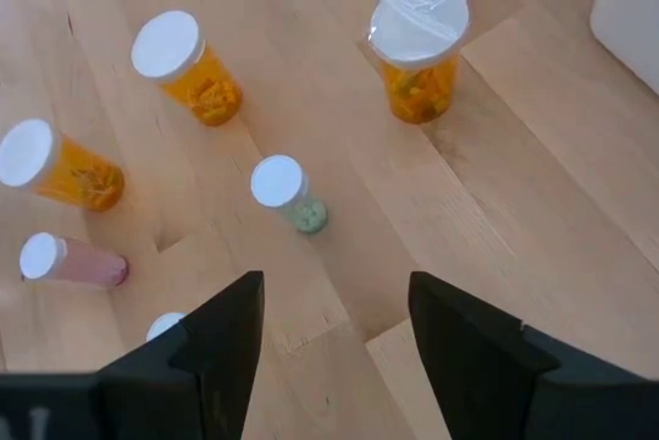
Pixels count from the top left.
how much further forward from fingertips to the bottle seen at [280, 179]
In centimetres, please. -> About 8.6 centimetres along the axis.
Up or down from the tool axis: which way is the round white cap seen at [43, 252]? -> It's down.
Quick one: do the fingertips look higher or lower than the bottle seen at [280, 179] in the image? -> In the image, the fingertips appear lower than the bottle seen at [280, 179].
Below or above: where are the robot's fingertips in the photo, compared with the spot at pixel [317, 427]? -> The robot's fingertips appear above the spot at pixel [317, 427] in the photo.
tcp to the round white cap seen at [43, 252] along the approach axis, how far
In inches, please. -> About 4.0 inches.
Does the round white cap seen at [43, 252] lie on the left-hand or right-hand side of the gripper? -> Left, judging by the image.
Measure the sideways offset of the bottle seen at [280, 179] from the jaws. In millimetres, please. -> That's 21 millimetres left.
